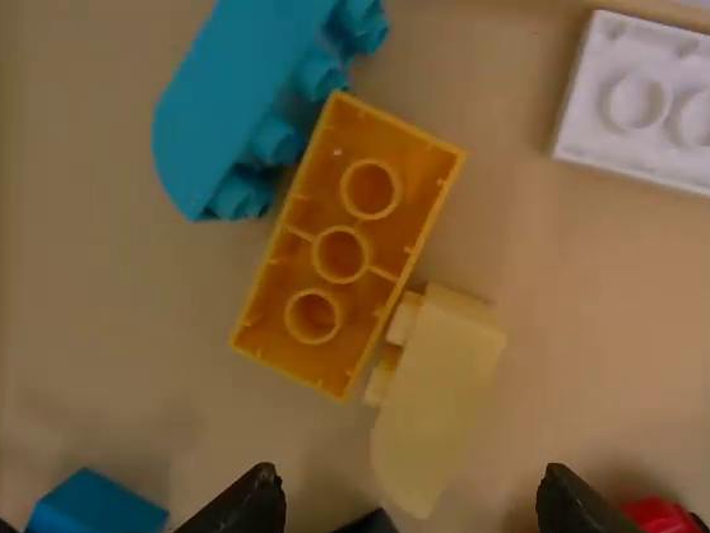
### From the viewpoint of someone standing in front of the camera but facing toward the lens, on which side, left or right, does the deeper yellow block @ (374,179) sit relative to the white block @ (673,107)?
Right.

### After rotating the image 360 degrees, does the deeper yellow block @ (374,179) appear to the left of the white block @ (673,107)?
Yes.

